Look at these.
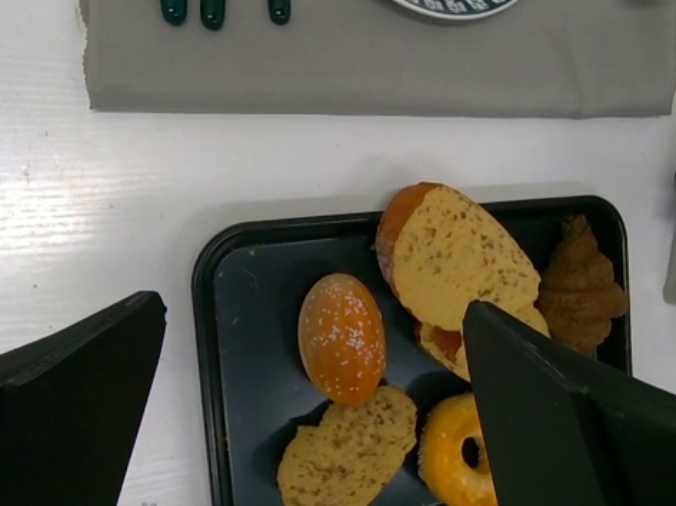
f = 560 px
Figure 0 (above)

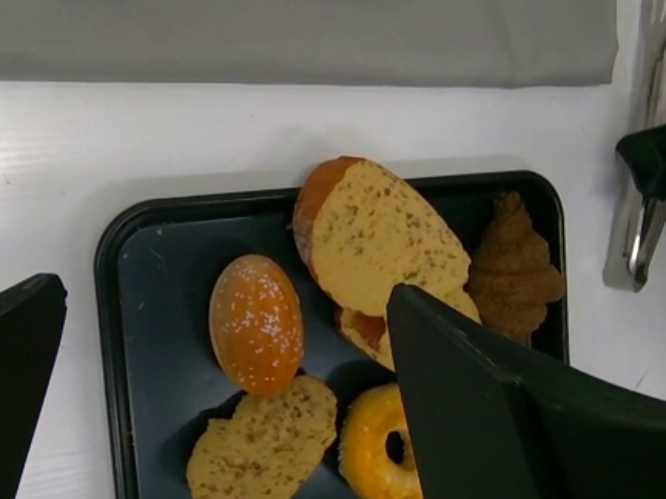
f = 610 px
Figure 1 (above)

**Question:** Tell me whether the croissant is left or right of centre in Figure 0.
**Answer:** Right.

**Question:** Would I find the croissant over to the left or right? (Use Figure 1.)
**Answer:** Right.

